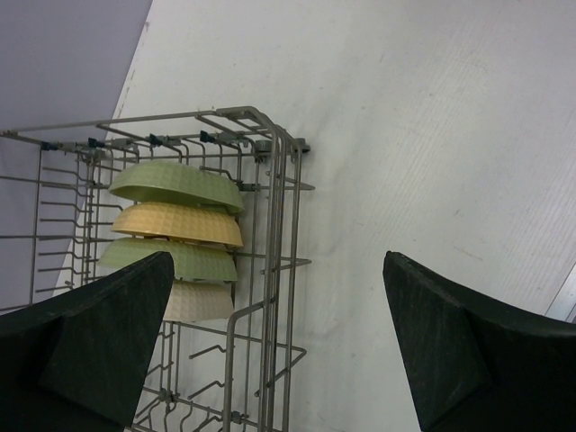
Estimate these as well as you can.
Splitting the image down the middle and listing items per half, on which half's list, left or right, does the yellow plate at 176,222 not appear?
right
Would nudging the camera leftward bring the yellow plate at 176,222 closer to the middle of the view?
yes
